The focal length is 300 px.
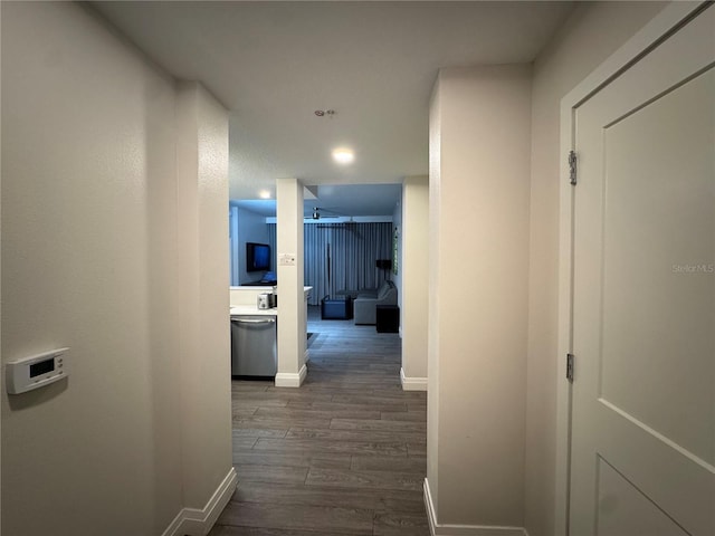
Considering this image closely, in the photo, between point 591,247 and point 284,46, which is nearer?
point 591,247

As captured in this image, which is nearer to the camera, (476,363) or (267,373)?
(476,363)

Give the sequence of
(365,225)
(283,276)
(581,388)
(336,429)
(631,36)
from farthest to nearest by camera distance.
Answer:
(365,225)
(283,276)
(336,429)
(581,388)
(631,36)

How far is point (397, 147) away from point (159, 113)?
1.66 metres

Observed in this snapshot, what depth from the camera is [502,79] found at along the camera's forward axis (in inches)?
55.5

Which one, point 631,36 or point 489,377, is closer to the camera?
point 631,36

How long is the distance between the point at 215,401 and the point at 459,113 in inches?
77.9

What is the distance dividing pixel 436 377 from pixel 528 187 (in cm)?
104

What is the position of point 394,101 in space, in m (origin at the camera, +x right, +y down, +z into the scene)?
(0.22, -0.96, 1.71)

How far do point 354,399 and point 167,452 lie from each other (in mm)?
1933

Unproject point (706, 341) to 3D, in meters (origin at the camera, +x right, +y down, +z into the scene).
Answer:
(0.81, 0.17, 0.69)

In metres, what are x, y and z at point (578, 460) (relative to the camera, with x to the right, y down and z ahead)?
(0.82, 0.72, 1.11)

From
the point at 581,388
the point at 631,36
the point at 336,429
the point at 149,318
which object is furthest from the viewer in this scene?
the point at 336,429

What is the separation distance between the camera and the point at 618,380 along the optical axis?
937 millimetres

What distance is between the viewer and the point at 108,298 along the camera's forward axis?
117 centimetres

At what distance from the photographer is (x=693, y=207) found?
711 mm

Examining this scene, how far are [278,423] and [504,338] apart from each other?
84.4 inches

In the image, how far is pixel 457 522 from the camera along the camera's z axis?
149cm

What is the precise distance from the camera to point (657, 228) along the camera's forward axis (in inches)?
31.6

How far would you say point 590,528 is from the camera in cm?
105

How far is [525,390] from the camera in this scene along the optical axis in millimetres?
1442

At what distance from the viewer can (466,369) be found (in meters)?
1.45

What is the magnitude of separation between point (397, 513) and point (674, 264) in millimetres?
1808
